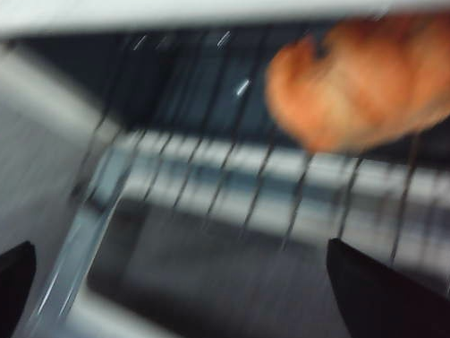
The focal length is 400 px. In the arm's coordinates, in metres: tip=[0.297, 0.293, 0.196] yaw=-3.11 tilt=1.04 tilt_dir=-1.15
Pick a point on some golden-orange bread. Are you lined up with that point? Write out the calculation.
Golden-orange bread: at (385, 82)
Going straight down, the gripper lands at: (331, 330)
Offset right in the picture ~ 0.067 m
Offset up in the picture ~ 0.064 m
Picture right, in the arm's axes = (cos(yaw), sin(yaw)) = (cos(-3.11), sin(-3.11)) = (-1.000, -0.032)
Picture up, in the arm's axes = (-sin(yaw), cos(yaw)) = (0.032, -1.000)
Move = offset right * picture right + offset up * picture up = 0.067 * (-1.000, -0.032) + 0.064 * (0.032, -1.000) = (-0.065, -0.066) m
New position = tip + move = (0.297, 0.293) + (-0.065, -0.066) = (0.232, 0.227) m
Length of the move = sqrt((-0.065)**2 + (-0.066)**2) = 0.093 m
Lined up (within 0.02 m)? 0.093 >= 0.02, so no
